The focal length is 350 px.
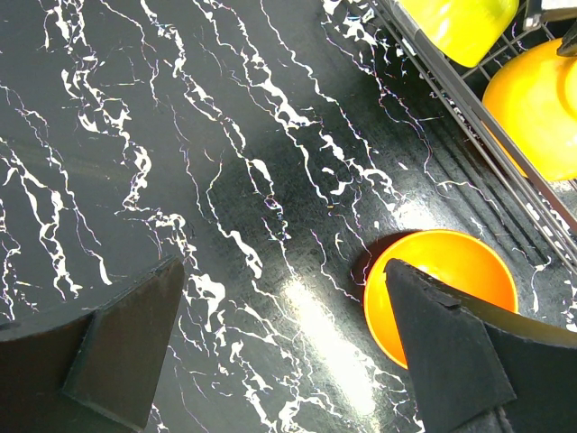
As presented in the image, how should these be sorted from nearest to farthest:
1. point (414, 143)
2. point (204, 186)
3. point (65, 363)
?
point (65, 363) → point (414, 143) → point (204, 186)

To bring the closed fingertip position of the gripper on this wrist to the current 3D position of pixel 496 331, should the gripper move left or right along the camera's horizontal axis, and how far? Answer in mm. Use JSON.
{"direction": "right", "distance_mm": 46}

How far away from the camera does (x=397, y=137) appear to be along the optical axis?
32.7cm

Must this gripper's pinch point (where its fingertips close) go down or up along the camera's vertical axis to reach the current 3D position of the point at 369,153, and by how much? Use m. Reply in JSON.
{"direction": "up", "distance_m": 0.081}

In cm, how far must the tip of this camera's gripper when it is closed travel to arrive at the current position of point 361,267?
19.5

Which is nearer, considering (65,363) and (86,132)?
(65,363)

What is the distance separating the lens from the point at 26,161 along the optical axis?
14.88 inches

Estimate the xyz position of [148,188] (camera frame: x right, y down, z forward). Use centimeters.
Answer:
(-14.5, -3.2, 35.9)

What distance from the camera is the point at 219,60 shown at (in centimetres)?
35.2

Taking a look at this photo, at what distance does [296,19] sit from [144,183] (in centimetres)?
22.3

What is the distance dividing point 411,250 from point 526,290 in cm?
11.5

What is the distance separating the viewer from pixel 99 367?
0.269 ft

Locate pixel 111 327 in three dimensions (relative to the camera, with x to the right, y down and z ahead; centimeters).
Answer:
(-4.4, 2.7, 8.7)

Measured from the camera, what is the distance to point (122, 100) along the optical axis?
0.365 metres

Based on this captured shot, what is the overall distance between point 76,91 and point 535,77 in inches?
16.72

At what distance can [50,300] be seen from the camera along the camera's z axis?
0.371 meters

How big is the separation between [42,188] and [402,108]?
38.1 centimetres

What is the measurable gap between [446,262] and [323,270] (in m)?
0.109

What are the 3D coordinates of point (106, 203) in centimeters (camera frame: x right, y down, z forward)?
(-19.1, -1.7, 36.5)

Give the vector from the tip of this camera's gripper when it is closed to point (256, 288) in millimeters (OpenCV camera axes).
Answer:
(-30, 47, 193)

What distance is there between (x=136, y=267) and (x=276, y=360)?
17.0cm

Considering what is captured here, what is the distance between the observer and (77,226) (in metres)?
0.368

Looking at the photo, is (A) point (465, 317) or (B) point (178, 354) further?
(B) point (178, 354)

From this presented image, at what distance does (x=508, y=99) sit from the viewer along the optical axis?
26.5 centimetres

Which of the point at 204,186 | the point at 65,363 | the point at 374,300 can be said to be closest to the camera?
the point at 65,363

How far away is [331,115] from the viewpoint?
0.336 meters

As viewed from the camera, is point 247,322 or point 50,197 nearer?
point 247,322
